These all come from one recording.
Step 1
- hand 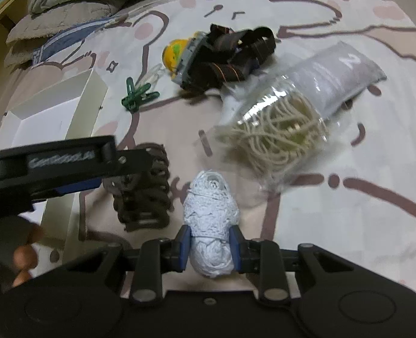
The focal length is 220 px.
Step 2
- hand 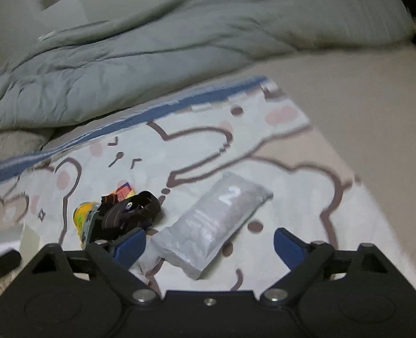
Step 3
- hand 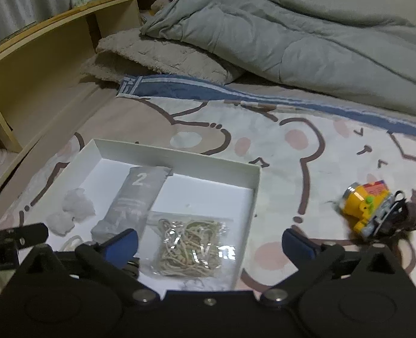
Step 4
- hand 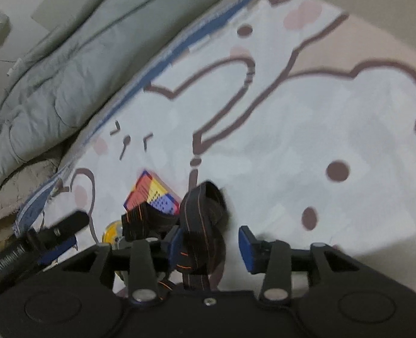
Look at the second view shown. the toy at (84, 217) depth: 271 millimetres
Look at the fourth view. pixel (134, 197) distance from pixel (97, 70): 374 millimetres
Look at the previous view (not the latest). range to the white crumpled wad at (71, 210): 303 millimetres
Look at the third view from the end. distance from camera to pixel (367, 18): 518 millimetres
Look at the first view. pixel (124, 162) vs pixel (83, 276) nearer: pixel (83, 276)
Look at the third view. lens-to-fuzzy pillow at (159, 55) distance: 547 millimetres
